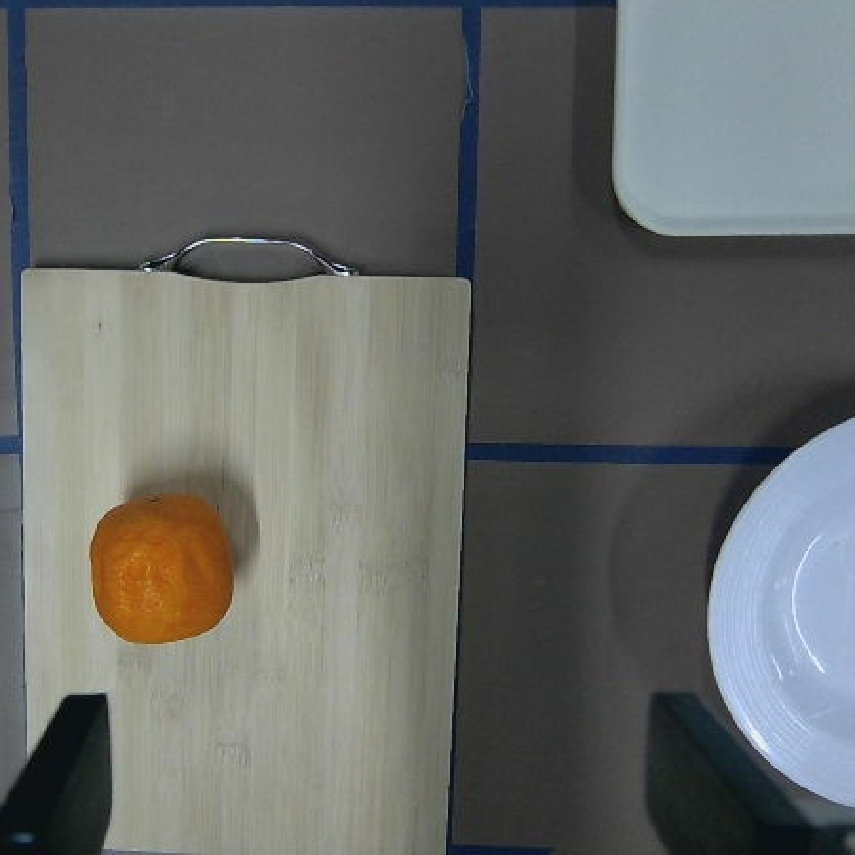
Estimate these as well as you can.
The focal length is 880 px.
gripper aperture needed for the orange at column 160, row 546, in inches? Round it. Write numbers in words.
Three inches
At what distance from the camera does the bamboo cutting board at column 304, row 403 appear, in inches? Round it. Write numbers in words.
Nineteen inches
